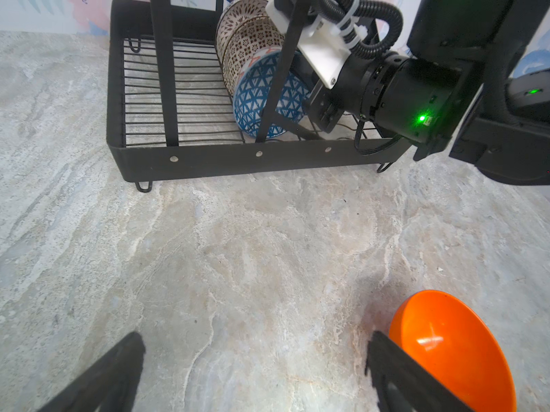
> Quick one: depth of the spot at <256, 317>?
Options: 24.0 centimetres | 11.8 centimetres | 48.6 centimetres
24.0 centimetres
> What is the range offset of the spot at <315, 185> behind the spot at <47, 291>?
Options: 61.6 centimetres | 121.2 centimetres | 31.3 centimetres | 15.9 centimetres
15.9 centimetres
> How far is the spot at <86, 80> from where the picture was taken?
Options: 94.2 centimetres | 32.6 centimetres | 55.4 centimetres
32.6 centimetres
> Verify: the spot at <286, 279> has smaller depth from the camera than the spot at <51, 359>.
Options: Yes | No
No
